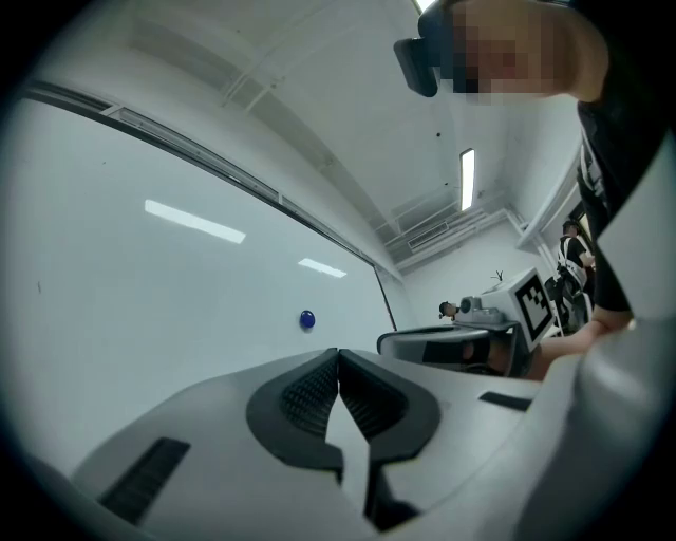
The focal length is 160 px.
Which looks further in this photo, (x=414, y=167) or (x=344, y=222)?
(x=414, y=167)

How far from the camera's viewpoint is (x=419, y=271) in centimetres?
374.3

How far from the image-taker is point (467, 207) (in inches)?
90.69

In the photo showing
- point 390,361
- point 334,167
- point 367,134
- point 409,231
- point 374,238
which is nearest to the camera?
point 390,361

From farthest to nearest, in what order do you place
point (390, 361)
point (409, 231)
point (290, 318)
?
point (409, 231) > point (290, 318) > point (390, 361)

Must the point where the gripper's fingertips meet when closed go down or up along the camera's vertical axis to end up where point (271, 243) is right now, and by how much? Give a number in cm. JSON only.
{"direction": "up", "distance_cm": 10.3}

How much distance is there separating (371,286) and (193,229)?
0.54 metres

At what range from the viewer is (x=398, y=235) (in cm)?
347.3

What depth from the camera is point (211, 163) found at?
0.66 metres

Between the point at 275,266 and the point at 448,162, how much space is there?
3325mm

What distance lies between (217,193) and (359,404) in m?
0.33

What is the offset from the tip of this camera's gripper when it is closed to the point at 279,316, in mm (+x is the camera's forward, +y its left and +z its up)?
(115, 97, -15)

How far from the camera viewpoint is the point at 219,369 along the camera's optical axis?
129 millimetres

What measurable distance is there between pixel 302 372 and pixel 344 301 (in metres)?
0.32

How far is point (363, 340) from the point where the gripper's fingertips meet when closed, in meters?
0.30

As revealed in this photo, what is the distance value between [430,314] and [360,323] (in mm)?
3572

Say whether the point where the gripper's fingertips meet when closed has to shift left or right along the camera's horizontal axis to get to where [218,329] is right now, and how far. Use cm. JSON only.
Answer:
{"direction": "left", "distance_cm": 14.4}

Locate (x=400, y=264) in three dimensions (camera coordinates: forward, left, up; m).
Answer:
(3.697, -1.494, 0.150)

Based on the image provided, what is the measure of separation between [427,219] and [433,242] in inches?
22.48

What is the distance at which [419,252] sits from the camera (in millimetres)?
3442

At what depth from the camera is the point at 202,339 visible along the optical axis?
12.9 centimetres

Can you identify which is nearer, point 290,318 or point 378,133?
point 290,318

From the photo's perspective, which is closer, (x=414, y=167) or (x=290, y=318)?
(x=290, y=318)

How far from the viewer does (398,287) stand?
119.52 inches

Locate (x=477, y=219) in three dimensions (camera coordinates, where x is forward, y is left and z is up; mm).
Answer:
(2840, -3144, 1172)

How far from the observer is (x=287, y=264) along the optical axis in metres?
0.29

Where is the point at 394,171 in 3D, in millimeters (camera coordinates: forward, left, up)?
(2210, -879, 1573)
